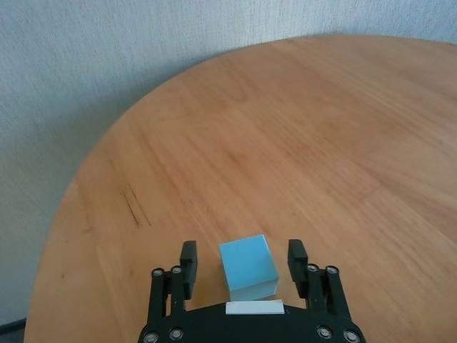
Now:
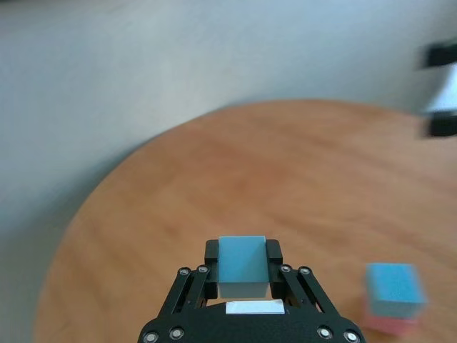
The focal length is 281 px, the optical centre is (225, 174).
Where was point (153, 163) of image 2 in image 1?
[226, 77]
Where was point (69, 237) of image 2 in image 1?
[113, 135]
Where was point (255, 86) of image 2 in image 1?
[374, 14]
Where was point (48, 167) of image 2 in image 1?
[107, 54]
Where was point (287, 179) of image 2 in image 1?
[401, 133]
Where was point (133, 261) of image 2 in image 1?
[180, 180]
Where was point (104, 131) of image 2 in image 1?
[178, 24]
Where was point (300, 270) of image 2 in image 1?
on the gripper
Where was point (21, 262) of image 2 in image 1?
[65, 156]
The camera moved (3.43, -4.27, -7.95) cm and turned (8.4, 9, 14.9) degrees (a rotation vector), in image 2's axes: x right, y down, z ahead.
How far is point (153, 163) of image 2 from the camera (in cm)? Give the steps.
Same point in image 1: (226, 77)
Lens distortion: small
Corrected for the turn = (226, 77) rotated by (-8.4, -9, -14.9) degrees = (163, 128)
Disparity in y = 128 - 163 = -35 px
Pixels from centre = 128 - 174 = -46 px
Depth = (focal length * move down - pixels from centre * move ahead) / disparity = (281 * (-4.27) - (-46) * (-7.95)) / (-35) = (-1199.87 - 365.7) / (-35) = -1565.57 / (-35) = 44.7 cm
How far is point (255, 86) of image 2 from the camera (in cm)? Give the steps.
Same point in image 1: (374, 14)
Lens distortion: small
Corrected for the turn = (374, 14) rotated by (-8.4, -9, -14.9) degrees = (279, 48)
Disparity in y = 48 - 86 = -38 px
Pixels from centre = 48 - 174 = -126 px
Depth = (focal length * move down - pixels from centre * move ahead) / disparity = (281 * (-4.27) - (-126) * (-7.95)) / (-38) = (-1199.87 - 1001.7) / (-38) = -2201.57 / (-38) = 57.9 cm
